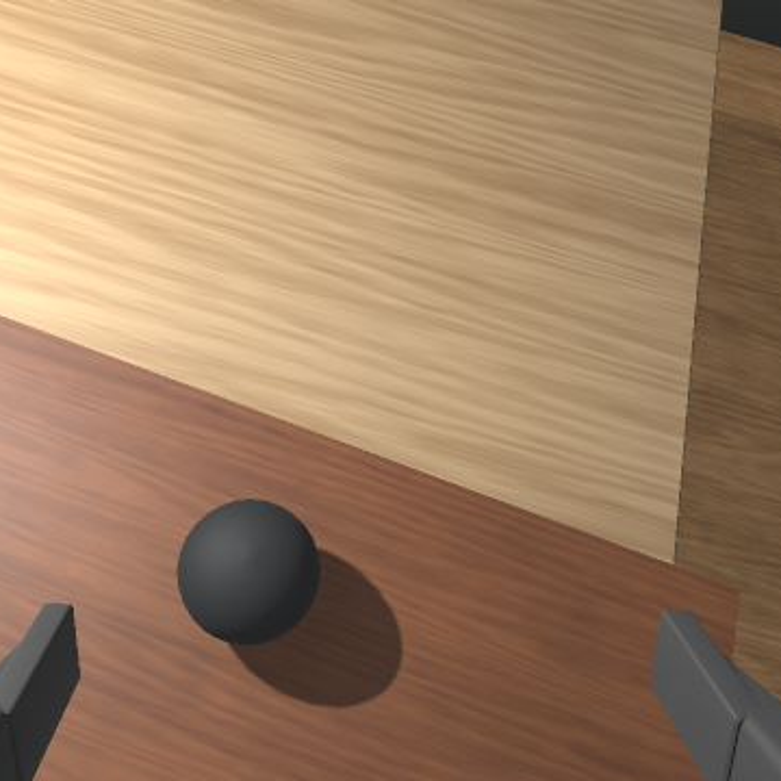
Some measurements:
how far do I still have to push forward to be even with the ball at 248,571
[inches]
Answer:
6.7 inches along the approach axis.
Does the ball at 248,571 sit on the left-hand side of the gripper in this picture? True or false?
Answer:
True.
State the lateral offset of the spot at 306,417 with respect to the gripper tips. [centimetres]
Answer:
For the spot at 306,417: 2.2 centimetres left.
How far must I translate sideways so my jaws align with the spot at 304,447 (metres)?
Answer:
Something like 0.022 metres left.
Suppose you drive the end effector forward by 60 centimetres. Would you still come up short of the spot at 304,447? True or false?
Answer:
False.
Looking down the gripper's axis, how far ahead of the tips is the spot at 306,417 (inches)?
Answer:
11.4 inches in the pointing direction.
